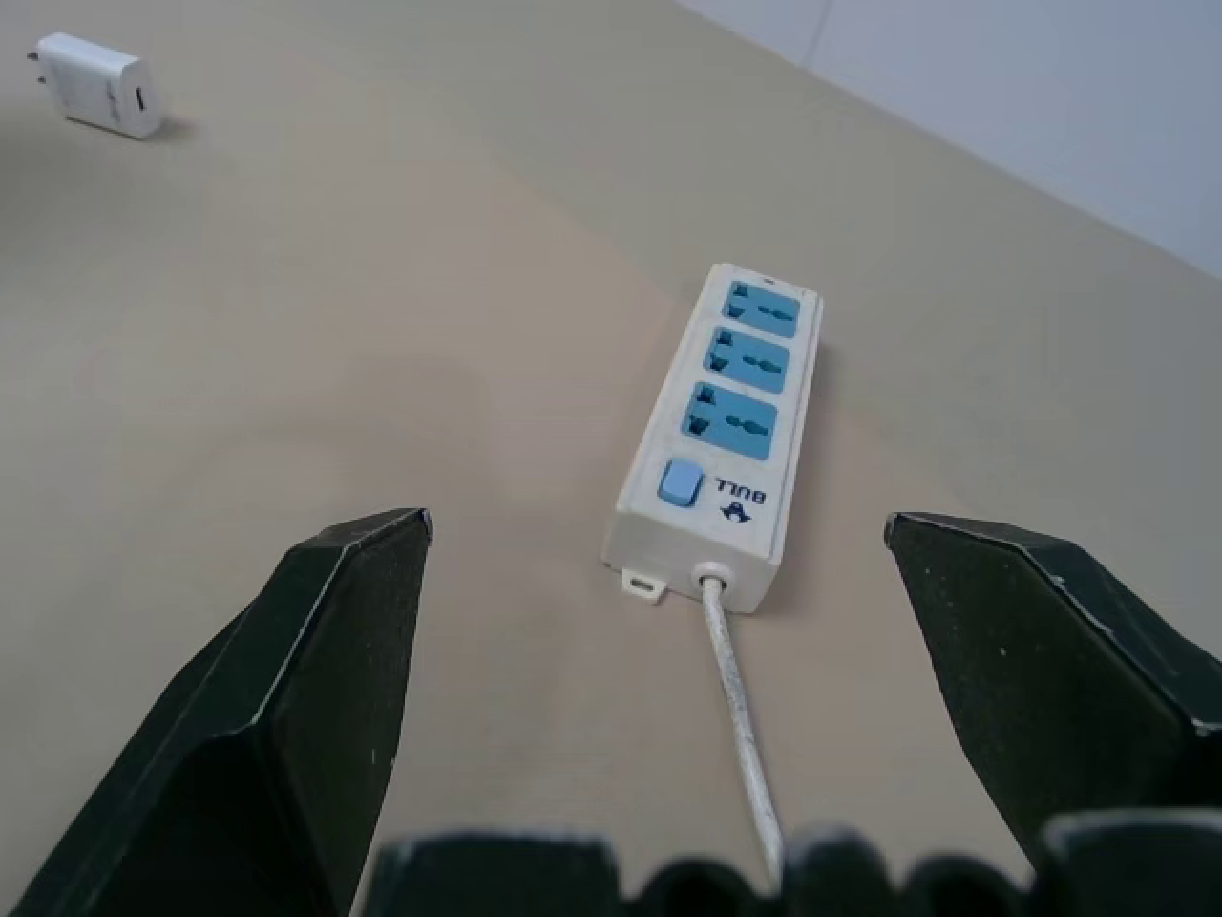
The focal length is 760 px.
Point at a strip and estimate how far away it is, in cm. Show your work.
Location: (720, 426)
Edge pixels: (654, 410), (798, 461)
Span in the image = sqrt((798 - 654)**2 + (461 - 410)**2) = 153 px
Real span ~ 5.4 cm
Distance from the camera = focal length * real span / span in the image = 760 * 5.4 / 153 = 26.8 cm
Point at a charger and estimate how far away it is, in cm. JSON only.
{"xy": [96, 85], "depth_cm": 37.9}
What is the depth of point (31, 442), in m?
0.254
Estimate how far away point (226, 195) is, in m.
0.379
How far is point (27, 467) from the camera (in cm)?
24.7
